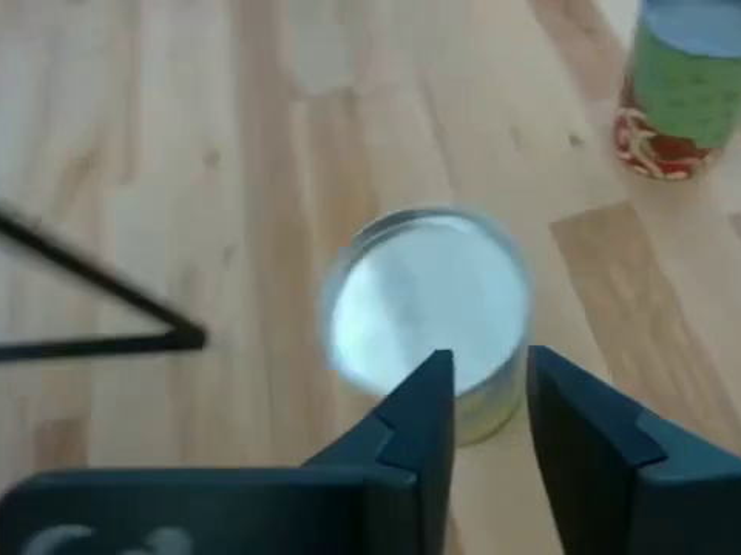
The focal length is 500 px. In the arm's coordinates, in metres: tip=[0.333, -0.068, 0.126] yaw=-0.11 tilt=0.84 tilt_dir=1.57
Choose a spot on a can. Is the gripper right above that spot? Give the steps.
Can: pixel (709, 40)
Spot straight below the gripper: (502, 462)
Gap right in the image ~ 0.098 m
Gap up in the image ~ 0.155 m
Image right, in the arm's axes = (cos(yaw), sin(yaw)) = (cos(-0.11), sin(-0.11)) = (0.994, -0.110)
Image up, in the arm's axes = (-sin(yaw), cos(yaw)) = (0.110, 0.994)
Move = gap right * image right + gap up * image up = 0.098 * (0.994, -0.110) + 0.155 * (0.110, 0.994) = (0.114, 0.143) m
Goal = tip + move = (0.333, -0.068) + (0.114, 0.143) = (0.447, 0.075) m
Length of the move = sqrt(0.114**2 + 0.143**2) = 0.183 m
Lined up (within 0.02 m)? 0.183 >= 0.02, so no
